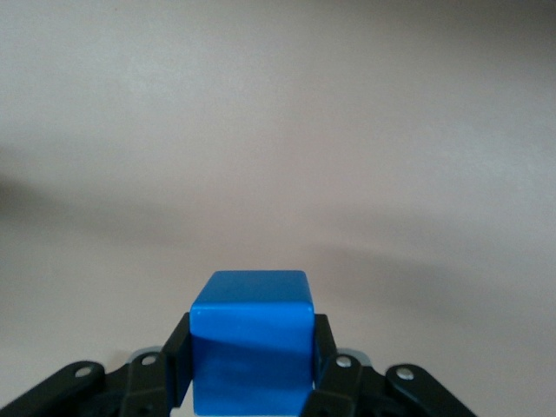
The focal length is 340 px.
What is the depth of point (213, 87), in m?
0.40
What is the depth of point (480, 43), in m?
0.38
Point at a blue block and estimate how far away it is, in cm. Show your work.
Pixel: (252, 317)
Endpoints: (192, 343), (312, 343)
Span in pixels = 312 - 192 = 120 px
Actual span ≈ 4.7 cm
Depth = focal length · actual span / span in pixels = 340 · 4.7 / 120 = 13.3 cm
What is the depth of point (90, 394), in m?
0.10
